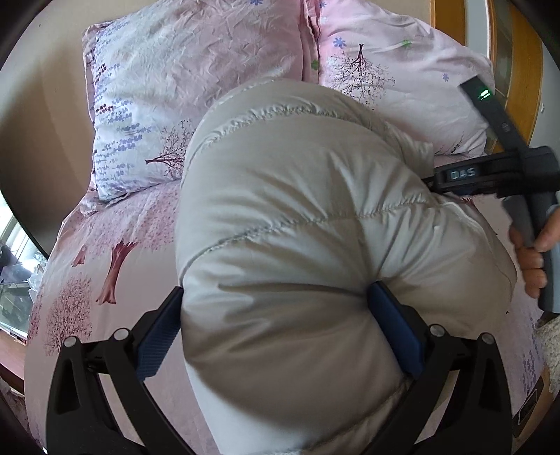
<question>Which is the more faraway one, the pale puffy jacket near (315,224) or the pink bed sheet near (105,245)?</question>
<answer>the pink bed sheet</answer>
